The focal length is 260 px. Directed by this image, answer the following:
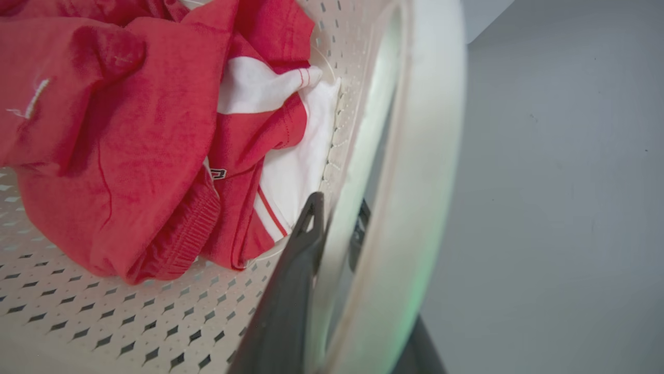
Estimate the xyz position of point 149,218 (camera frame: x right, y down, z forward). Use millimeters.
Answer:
(-141, 26, 198)

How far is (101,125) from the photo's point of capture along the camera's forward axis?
0.189m

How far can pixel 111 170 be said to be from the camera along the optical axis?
200mm

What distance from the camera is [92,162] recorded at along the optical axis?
191 mm

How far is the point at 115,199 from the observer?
205 mm

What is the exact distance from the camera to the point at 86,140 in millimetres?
190

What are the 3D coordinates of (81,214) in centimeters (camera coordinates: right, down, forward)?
(-19.7, 2.3, 19.5)

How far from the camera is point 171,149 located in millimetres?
208

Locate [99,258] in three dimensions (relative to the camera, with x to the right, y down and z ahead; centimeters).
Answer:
(-17.7, 5.6, 19.1)

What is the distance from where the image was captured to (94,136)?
19.0 cm

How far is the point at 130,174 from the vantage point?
20.7cm

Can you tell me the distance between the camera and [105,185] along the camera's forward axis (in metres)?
0.201
